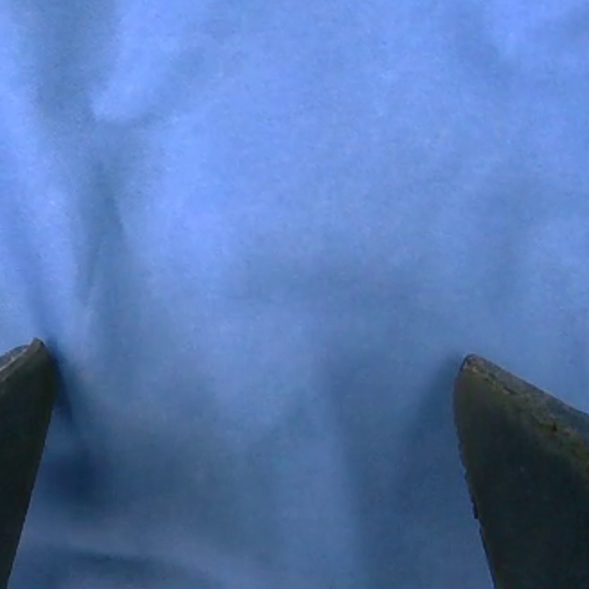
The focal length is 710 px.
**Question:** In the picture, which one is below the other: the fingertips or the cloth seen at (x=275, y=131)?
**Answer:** The fingertips.

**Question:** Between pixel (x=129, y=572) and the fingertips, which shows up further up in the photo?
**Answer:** The fingertips.

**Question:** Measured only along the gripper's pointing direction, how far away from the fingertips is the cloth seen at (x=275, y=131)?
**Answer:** 0.035 meters.

